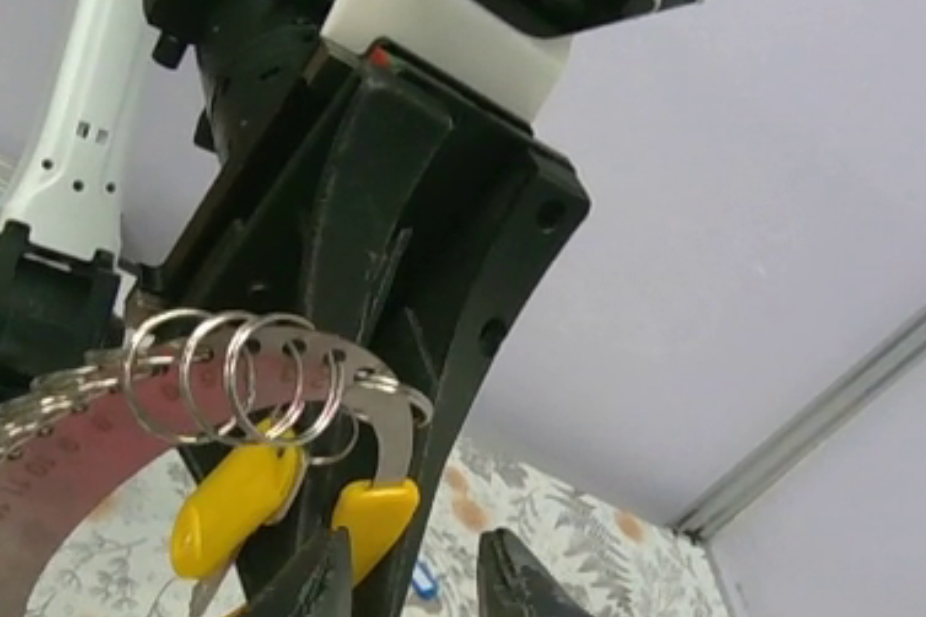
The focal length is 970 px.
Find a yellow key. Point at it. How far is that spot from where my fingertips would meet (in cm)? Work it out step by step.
Where the fingertips would meet: pixel (416, 549), depth: about 14.9 cm
Yellow key: pixel (251, 485), depth: about 20.3 cm
Forward = object depth - fingertip depth = 20.3 - 14.9 = 5.4 cm
Right of the fingertips: about -3.5 cm
Down from the fingertips: about -0.7 cm
Total distance = sqrt(forward^2 + right^2 + down^2) = sqrt(5.4^2 + (-3.5)^2 + (-0.7)^2) = 6.5 cm
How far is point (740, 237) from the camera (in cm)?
89.6
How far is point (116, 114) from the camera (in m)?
0.51
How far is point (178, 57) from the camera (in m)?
0.34
